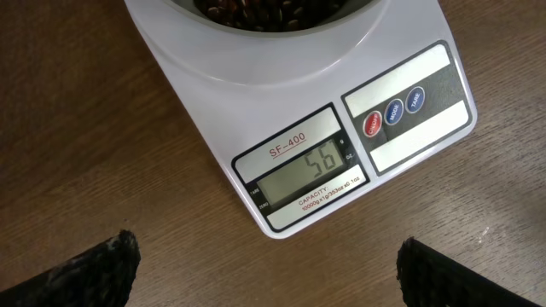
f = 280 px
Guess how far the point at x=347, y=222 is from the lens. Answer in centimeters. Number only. 19.1
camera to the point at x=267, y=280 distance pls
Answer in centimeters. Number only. 19.4
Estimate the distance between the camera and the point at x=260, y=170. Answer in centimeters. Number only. 16.3
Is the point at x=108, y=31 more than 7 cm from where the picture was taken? Yep.
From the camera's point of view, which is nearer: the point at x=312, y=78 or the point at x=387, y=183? point at x=312, y=78
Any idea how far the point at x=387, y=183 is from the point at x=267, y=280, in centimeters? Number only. 10.7
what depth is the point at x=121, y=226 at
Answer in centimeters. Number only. 18.4
